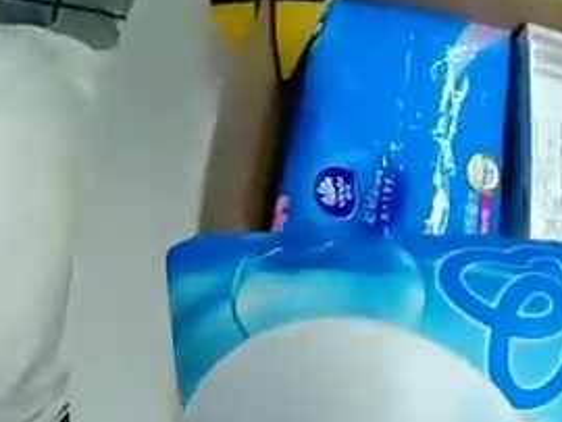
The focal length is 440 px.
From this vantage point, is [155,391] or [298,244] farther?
[155,391]

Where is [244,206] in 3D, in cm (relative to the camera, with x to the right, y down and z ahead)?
(-1.5, -0.2, 18.0)

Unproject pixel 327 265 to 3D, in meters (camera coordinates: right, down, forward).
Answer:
(0.009, 0.010, 0.079)

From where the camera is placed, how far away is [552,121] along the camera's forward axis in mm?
167

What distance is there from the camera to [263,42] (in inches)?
6.96

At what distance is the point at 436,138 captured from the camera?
175 millimetres

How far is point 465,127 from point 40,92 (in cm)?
29.5

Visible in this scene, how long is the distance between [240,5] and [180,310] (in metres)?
0.142

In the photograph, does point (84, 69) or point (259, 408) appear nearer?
point (259, 408)

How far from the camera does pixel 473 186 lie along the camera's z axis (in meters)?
0.170

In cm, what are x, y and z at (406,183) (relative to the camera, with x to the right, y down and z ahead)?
(5.0, -1.2, 17.2)

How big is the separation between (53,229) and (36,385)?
0.390 feet

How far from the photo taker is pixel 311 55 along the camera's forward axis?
0.196 meters

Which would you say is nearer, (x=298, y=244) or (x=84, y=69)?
(x=298, y=244)

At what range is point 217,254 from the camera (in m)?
0.085

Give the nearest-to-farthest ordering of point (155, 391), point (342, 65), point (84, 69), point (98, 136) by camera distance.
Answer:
point (342, 65), point (155, 391), point (98, 136), point (84, 69)

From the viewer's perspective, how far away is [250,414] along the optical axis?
0.064 metres

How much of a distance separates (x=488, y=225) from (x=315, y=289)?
0.121 metres

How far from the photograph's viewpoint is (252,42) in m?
0.165

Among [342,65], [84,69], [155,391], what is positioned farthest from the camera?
[84,69]

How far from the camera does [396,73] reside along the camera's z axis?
0.184 meters

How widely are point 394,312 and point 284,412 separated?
25 millimetres

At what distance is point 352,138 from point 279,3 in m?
0.067
